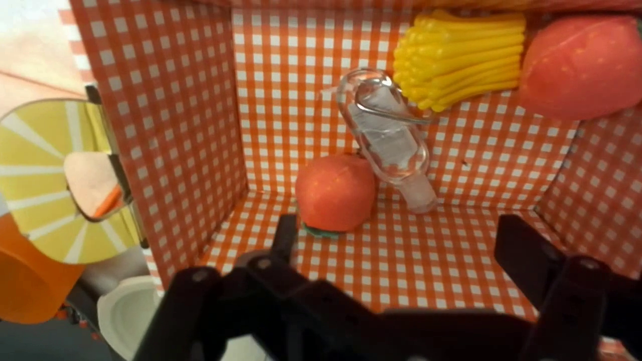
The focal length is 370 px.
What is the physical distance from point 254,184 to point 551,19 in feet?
0.687

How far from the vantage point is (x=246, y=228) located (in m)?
0.252

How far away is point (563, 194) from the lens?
0.233 meters

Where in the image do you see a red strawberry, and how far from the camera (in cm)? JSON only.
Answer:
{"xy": [335, 193], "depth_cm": 21.4}

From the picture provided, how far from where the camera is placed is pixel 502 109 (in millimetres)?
222

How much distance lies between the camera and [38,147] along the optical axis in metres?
0.143

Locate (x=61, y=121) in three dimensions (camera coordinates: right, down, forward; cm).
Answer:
(-10.0, -2.3, 14.1)

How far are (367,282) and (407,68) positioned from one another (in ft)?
0.397

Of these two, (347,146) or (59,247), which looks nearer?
(59,247)

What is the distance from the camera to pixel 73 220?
0.520 ft

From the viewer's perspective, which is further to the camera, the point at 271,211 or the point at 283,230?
the point at 271,211

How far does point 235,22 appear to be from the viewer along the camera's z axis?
216 millimetres

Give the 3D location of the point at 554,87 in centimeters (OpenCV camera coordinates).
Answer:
(10.7, -4.3, 17.0)

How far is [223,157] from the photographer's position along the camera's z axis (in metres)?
0.240

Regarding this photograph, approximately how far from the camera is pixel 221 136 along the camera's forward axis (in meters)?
0.232

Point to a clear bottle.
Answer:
(388, 143)

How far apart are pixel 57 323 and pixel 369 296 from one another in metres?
0.356

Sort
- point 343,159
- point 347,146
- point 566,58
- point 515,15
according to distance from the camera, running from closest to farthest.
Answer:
point 566,58 → point 515,15 → point 343,159 → point 347,146

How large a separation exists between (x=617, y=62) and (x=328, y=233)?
0.168m
